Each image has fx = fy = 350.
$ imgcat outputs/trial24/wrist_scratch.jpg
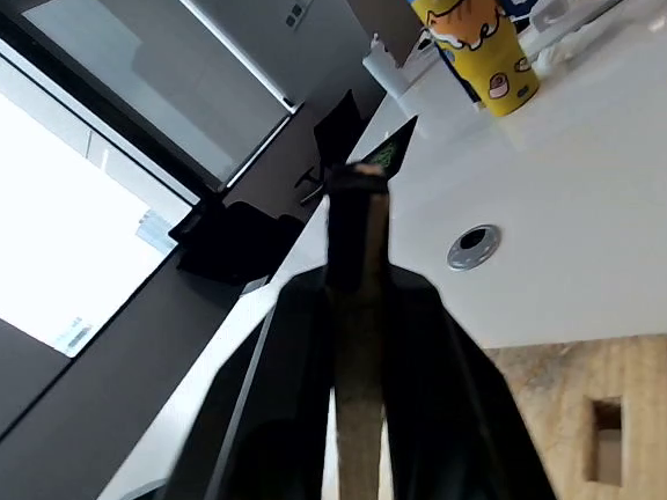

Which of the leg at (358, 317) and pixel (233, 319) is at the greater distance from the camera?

pixel (233, 319)

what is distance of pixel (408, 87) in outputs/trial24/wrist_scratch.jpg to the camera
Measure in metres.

about 1.229 meters

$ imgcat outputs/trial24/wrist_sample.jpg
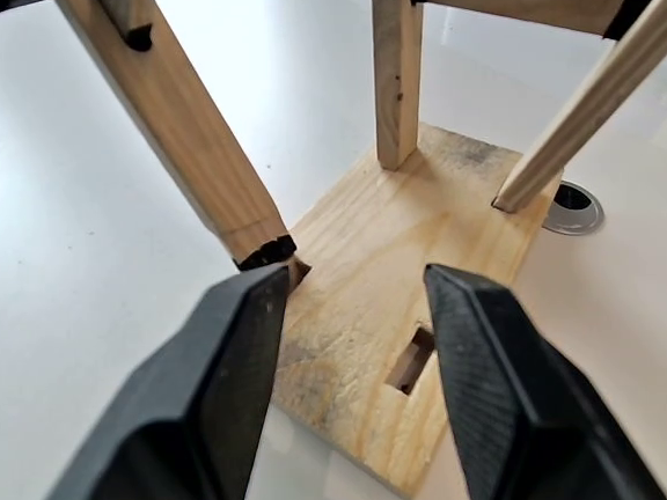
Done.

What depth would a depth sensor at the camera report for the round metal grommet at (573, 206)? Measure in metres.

about 0.263 meters

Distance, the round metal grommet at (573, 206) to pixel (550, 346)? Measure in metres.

about 0.254 meters

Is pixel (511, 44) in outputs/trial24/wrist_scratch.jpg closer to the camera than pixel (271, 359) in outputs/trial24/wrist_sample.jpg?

no

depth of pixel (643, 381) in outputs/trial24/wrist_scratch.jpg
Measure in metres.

about 0.151 meters

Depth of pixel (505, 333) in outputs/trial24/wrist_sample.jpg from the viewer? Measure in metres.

about 0.061 meters

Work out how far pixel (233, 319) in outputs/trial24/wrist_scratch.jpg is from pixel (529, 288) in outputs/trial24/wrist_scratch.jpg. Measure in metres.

about 0.707 meters

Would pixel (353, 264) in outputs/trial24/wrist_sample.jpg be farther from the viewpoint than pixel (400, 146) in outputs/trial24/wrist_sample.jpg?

no

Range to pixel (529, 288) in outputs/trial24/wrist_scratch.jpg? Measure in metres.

about 0.265 meters

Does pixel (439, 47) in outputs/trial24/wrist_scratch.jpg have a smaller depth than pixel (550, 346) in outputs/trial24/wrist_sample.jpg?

no

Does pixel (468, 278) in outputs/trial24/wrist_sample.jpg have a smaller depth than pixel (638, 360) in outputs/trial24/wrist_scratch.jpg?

yes

